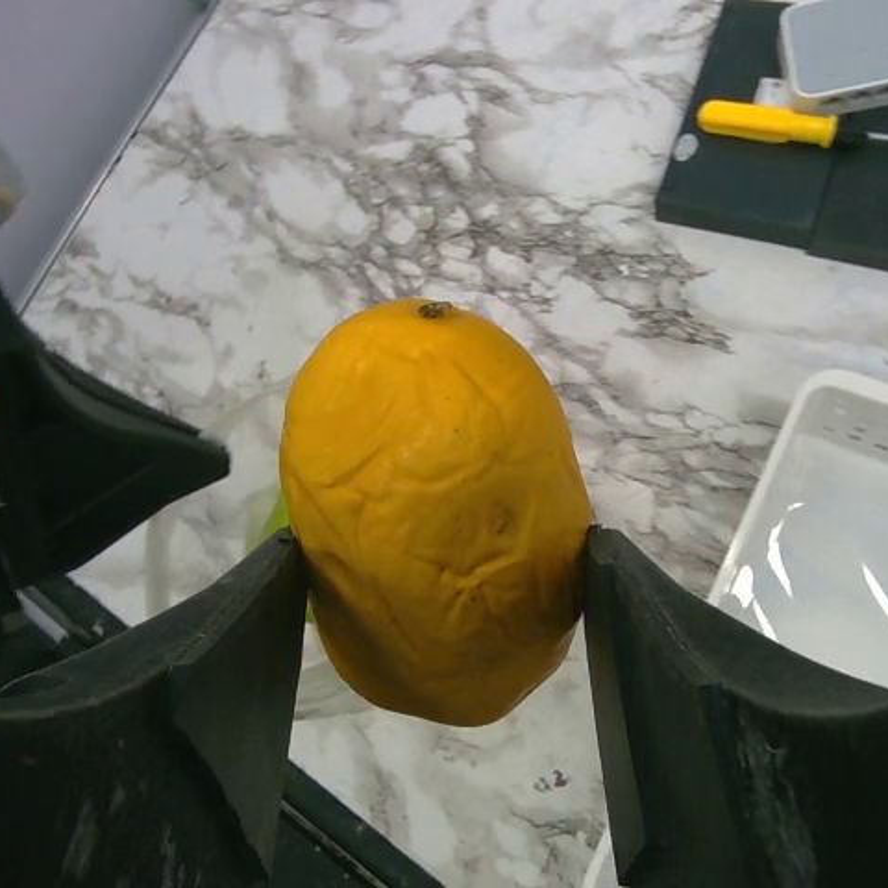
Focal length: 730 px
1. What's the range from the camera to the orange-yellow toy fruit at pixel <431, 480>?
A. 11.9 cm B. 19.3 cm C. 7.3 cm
A
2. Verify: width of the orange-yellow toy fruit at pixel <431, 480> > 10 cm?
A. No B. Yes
A
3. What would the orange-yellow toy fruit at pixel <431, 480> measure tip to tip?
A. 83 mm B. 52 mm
A
